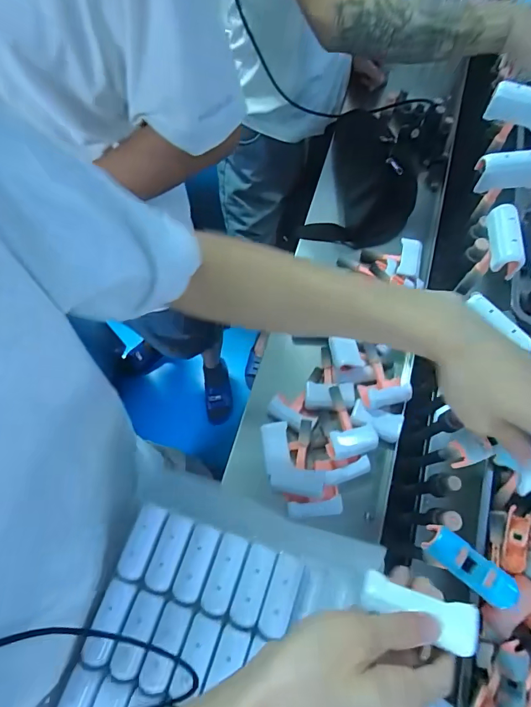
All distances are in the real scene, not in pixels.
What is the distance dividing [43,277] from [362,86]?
0.941 m

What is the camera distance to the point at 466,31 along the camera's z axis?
0.510 metres

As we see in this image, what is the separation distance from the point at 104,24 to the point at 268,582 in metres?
0.552

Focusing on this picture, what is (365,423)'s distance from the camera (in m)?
0.591

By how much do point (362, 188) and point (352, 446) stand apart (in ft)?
1.558

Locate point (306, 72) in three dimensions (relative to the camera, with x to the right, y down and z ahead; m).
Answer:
(0.083, -0.563, 0.819)

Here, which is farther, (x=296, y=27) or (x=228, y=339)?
(x=228, y=339)

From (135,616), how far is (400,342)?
1.229 feet

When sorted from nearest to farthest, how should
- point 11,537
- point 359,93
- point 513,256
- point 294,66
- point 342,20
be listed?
point 11,537
point 513,256
point 342,20
point 294,66
point 359,93

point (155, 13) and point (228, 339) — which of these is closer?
point (155, 13)

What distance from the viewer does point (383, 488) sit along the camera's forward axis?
0.579 metres

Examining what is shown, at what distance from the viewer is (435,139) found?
0.825m

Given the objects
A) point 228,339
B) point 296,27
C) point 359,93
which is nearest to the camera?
point 296,27

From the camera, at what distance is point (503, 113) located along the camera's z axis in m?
0.560

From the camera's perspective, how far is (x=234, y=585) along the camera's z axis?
1.313ft

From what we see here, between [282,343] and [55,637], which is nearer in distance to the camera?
[55,637]

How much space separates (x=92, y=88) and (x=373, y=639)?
0.537m

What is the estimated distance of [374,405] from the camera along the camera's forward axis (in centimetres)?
59.3

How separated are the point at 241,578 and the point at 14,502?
22.9 centimetres

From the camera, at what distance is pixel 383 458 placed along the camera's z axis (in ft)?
1.964

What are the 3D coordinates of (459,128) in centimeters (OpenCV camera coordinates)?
(37.2, -42.8, 77.4)

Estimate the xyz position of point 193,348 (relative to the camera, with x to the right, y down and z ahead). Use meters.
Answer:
(-0.197, -0.010, 1.094)

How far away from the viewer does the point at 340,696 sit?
0.219 metres
